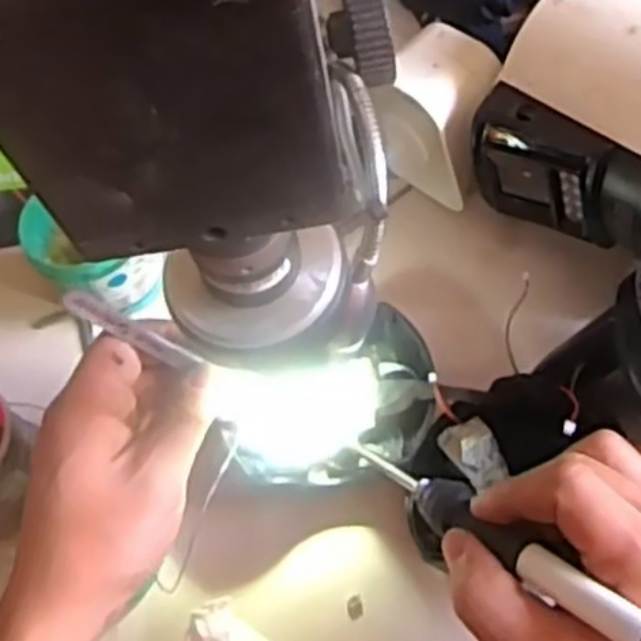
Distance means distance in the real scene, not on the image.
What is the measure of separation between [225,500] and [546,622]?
197mm

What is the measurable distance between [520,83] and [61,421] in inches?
10.24

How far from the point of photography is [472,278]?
0.521 m

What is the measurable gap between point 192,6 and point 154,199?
0.207 ft

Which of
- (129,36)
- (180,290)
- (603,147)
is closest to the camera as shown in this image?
(129,36)

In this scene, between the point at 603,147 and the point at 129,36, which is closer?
the point at 129,36

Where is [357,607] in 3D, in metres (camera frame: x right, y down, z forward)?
(0.020, 0.137, 0.459)

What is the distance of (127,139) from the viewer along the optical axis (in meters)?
0.181

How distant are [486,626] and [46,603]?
170mm

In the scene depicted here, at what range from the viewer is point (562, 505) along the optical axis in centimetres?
32.2

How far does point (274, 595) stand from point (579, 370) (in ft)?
0.604

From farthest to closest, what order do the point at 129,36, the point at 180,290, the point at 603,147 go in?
the point at 603,147 > the point at 180,290 > the point at 129,36

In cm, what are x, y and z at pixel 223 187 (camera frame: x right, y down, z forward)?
(-2.1, -3.0, 20.4)

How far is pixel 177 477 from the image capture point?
0.398 m

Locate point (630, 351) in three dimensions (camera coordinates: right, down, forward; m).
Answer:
(0.133, 0.013, 0.378)

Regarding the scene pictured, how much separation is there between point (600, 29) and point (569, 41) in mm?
16

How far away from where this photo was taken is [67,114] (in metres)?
0.172

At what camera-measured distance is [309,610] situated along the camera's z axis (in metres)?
0.460

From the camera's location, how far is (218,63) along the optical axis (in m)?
0.163

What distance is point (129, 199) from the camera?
20.2cm

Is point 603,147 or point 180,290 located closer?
point 180,290

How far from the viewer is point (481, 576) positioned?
0.336 metres
